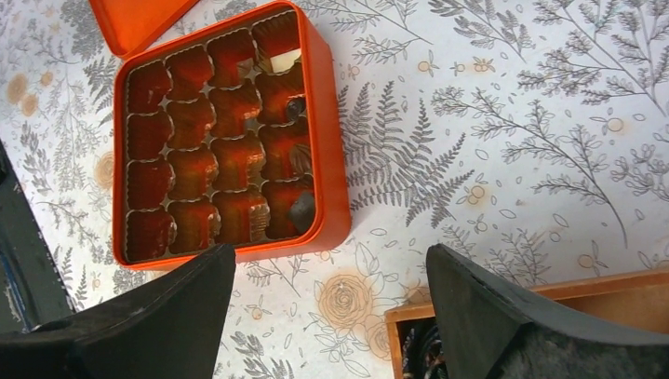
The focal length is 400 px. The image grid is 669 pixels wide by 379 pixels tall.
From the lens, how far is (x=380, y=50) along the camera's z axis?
33.2 cm

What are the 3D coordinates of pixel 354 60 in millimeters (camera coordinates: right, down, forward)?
(16, -107, 339)

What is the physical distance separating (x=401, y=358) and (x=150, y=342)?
0.183 m

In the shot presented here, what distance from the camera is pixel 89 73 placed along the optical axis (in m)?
0.462

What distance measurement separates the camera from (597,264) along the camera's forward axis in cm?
24.8

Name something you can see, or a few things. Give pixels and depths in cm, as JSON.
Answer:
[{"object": "orange box", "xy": [328, 143], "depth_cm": 29.5}, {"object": "wooden box", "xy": [622, 309], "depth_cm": 23.6}]

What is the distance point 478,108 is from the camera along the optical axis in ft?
0.964

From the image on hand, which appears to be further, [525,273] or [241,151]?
[241,151]

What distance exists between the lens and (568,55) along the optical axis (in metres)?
0.279

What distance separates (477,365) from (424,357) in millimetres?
141

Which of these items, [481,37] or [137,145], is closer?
[481,37]

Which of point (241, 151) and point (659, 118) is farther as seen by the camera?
point (241, 151)

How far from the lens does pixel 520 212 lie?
0.270 meters

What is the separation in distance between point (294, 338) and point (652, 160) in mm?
273

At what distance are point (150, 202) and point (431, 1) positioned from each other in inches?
11.21

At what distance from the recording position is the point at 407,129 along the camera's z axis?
0.311 meters

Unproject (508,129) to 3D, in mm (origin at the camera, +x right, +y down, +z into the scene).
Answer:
(122, -42, 283)

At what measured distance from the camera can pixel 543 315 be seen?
3.16 inches
